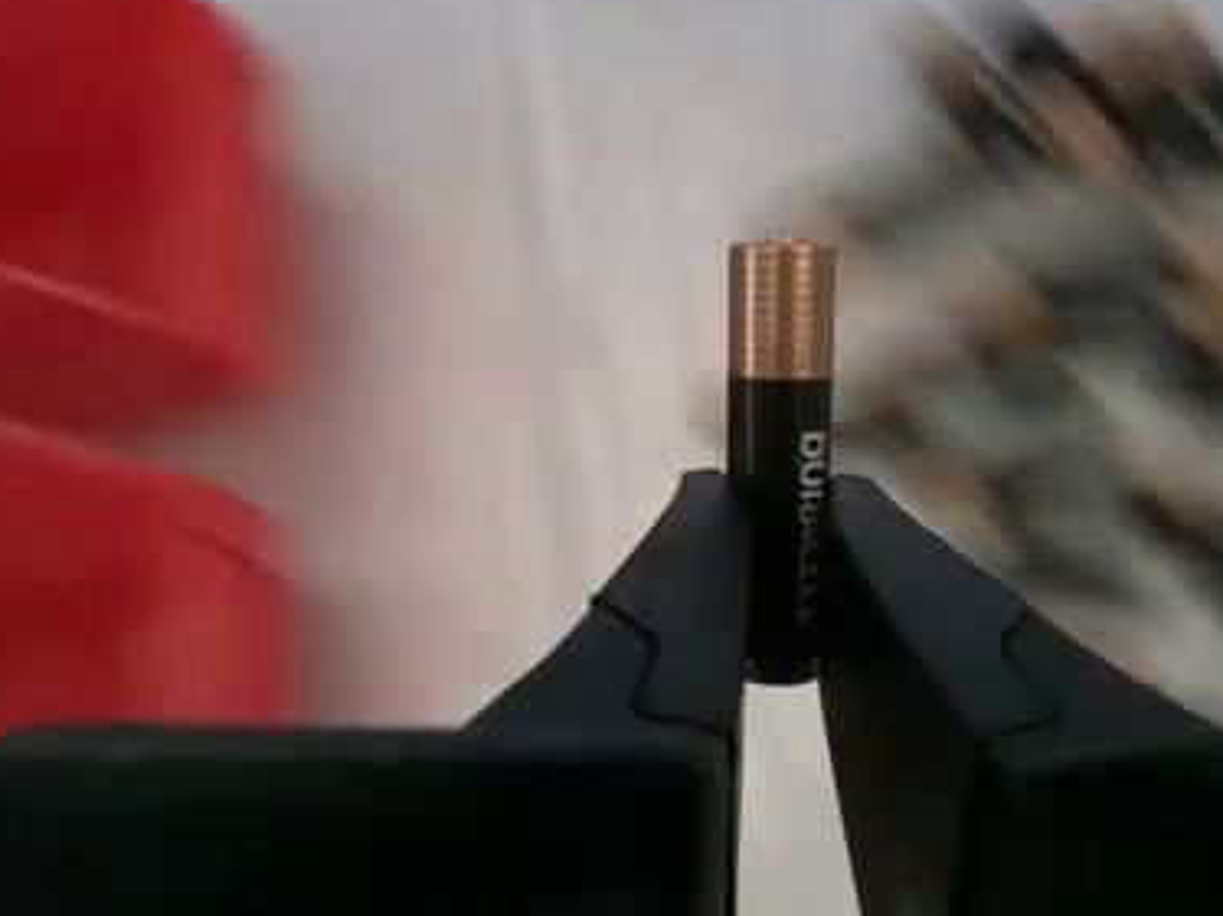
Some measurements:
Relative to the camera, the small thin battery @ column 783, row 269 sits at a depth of 9.9 cm.
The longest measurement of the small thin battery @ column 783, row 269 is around 4.0 cm.
